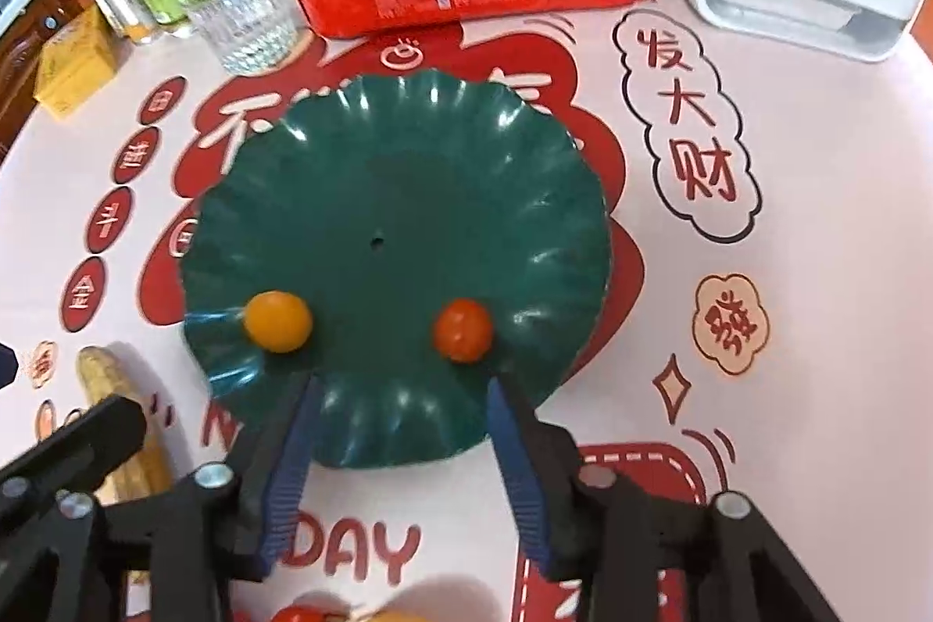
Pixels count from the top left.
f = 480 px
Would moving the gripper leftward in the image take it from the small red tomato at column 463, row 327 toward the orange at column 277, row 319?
yes
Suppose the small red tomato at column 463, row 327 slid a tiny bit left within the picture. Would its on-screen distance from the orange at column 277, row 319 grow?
no
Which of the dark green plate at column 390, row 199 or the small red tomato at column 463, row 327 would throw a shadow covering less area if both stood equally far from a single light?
the small red tomato
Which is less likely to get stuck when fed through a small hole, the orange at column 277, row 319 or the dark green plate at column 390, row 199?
the orange
